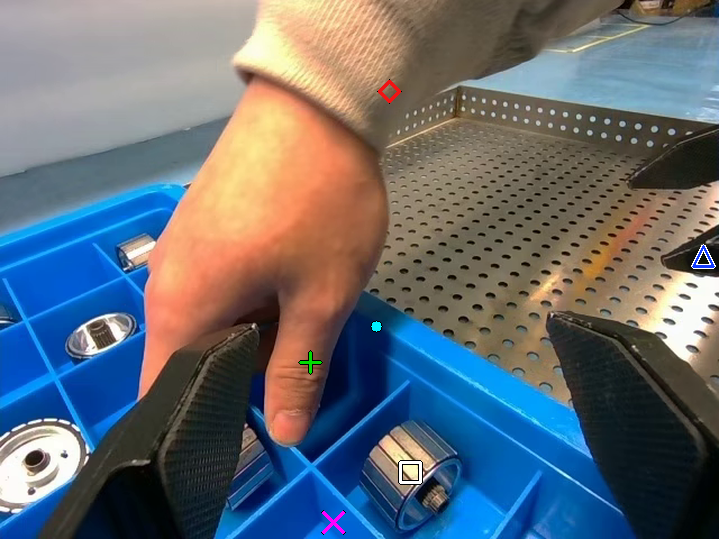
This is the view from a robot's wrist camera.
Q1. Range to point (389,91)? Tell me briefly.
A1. Depth: 0.120 m.

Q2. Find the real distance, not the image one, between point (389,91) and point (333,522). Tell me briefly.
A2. The distance is about 0.142 m.

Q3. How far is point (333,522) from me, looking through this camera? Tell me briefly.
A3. Estimated at 0.154 m.

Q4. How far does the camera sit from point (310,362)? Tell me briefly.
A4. Around 0.141 m.

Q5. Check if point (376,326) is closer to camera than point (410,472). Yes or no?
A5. no

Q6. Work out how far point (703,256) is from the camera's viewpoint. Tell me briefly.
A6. 0.169 m, roughly.

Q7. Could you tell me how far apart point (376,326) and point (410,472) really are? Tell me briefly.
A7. Roughly 0.054 m in a straight line.

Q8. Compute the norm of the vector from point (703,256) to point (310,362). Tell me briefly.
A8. 0.155 m

